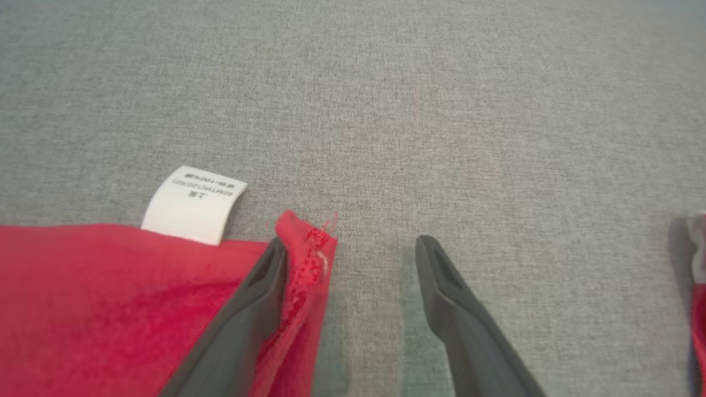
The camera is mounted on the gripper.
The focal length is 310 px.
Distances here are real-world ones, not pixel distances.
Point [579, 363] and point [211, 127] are 6.3 in apart.
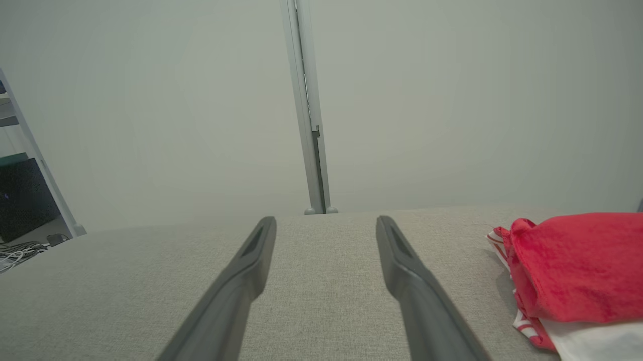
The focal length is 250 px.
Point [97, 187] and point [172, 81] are 20.6 in apart.
